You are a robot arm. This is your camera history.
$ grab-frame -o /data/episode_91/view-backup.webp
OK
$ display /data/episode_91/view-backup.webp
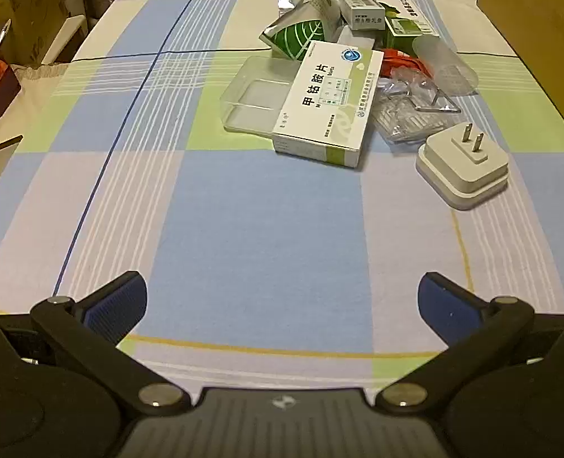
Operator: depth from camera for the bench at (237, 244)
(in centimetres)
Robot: 30.1
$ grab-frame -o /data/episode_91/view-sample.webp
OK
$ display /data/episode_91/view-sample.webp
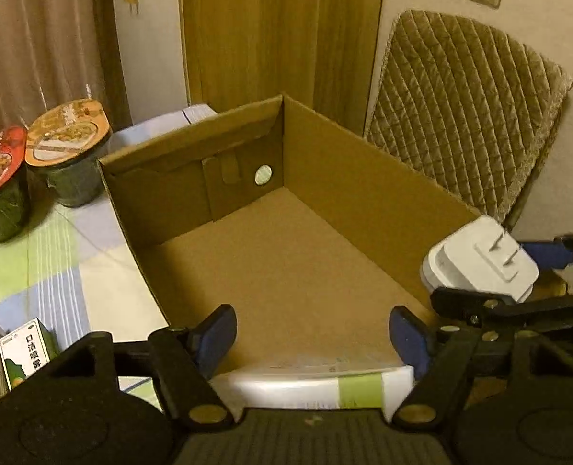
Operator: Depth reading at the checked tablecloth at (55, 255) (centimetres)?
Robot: 37.7
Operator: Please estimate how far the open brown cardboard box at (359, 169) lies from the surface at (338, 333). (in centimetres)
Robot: 15.4
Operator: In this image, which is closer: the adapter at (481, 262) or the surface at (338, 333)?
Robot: adapter at (481, 262)
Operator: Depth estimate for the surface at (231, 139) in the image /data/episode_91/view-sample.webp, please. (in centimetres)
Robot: 36.3
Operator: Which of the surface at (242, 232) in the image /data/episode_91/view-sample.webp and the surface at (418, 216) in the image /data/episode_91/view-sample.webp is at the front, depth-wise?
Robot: surface at (418, 216) in the image /data/episode_91/view-sample.webp
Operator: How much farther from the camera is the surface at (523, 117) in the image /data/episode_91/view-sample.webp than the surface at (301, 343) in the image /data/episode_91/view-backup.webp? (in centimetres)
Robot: 25.6
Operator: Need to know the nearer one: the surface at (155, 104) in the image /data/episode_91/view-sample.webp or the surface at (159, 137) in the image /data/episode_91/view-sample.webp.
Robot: surface at (159, 137) in the image /data/episode_91/view-sample.webp
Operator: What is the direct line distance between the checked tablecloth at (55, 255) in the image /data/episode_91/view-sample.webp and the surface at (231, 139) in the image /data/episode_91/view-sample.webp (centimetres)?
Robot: 26.2
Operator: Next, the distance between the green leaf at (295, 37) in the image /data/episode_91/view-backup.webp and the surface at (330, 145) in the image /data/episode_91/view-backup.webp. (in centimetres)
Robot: 14.3
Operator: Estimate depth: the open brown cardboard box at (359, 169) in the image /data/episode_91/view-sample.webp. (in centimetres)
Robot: 32.7
